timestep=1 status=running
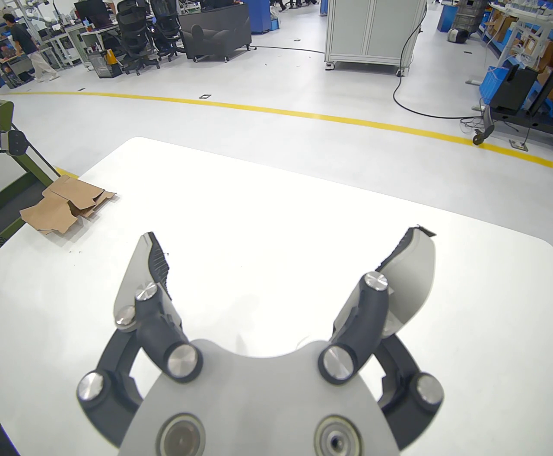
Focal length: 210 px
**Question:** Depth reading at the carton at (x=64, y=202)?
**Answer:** 42.2 centimeters

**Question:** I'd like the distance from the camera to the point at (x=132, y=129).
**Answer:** 192.4 centimeters

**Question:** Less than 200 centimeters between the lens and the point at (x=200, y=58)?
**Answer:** no

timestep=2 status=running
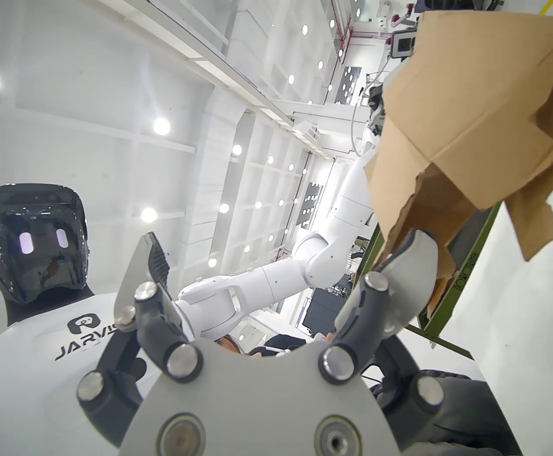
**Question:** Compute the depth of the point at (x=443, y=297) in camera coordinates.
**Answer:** 72.7 centimeters

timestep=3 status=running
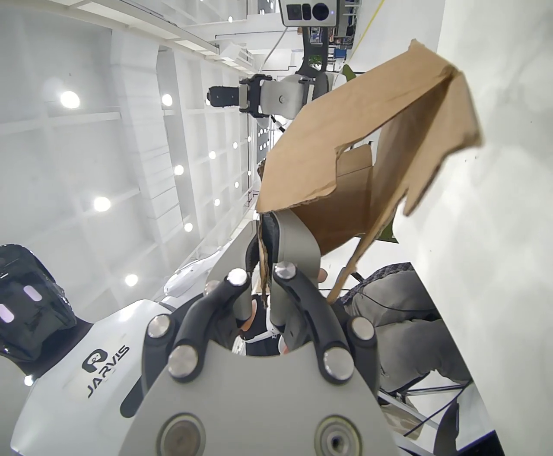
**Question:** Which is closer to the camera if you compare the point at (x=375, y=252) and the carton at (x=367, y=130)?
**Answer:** the carton at (x=367, y=130)

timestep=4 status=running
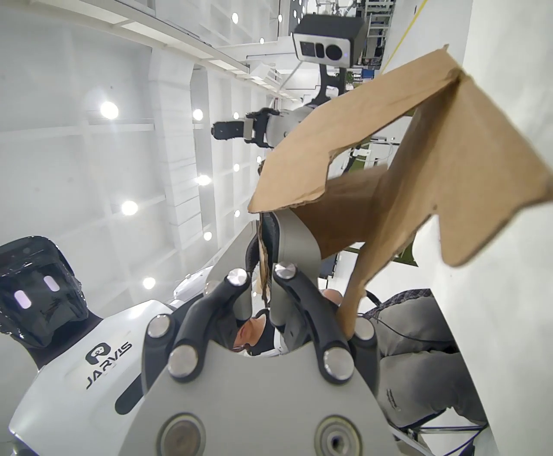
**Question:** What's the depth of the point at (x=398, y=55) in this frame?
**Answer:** 300.9 centimeters

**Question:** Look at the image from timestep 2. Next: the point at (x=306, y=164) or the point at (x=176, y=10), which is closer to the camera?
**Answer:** the point at (x=176, y=10)

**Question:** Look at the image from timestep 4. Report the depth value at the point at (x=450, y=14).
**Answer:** 145.7 centimeters

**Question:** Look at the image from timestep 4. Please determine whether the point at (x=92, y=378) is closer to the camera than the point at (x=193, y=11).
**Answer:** yes

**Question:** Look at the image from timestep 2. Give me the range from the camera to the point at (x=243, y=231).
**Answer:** 632.8 centimeters

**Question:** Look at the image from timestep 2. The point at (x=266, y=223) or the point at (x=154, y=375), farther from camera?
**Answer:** the point at (x=266, y=223)

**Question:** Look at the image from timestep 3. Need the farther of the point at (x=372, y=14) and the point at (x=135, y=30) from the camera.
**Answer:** the point at (x=135, y=30)

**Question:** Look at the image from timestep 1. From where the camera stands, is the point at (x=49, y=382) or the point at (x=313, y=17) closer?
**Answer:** the point at (x=49, y=382)

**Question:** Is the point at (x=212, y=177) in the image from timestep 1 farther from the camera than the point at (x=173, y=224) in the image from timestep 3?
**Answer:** no

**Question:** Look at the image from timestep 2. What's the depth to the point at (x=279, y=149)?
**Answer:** 669.9 centimeters

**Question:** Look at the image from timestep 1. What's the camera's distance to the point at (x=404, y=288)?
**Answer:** 7.3 centimeters

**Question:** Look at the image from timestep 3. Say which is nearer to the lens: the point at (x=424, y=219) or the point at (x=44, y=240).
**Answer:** the point at (x=424, y=219)

